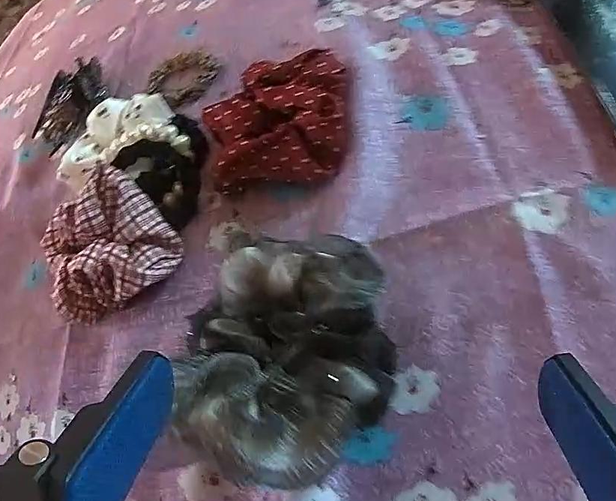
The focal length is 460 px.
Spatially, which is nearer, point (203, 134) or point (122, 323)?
point (122, 323)

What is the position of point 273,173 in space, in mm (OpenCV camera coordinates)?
(-17, -38, 228)

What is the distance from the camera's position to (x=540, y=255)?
0.177 metres

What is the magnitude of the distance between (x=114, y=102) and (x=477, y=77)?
0.229 meters

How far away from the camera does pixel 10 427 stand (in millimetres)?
221

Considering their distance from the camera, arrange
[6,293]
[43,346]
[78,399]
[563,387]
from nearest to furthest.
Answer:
[563,387], [78,399], [43,346], [6,293]

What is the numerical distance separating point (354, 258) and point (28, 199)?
11.41 inches

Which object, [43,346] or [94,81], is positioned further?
[94,81]

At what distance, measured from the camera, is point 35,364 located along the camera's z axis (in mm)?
236

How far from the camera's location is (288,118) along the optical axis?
0.228m

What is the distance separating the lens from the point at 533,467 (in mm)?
140

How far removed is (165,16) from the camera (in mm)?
396

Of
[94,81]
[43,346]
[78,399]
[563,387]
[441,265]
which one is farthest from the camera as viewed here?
[94,81]

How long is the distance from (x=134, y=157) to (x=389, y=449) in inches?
7.82

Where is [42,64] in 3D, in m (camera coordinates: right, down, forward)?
(-0.331, -0.218, 0.461)

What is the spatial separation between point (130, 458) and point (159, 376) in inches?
0.92

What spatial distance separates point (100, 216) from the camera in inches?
8.69

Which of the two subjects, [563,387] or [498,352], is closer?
[563,387]

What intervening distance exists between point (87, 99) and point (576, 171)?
0.338 meters

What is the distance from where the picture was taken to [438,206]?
20.4 cm

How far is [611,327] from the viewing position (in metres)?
0.152

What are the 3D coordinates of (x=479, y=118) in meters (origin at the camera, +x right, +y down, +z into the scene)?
(0.089, -0.068, 0.220)

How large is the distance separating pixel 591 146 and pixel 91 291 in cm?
26.4
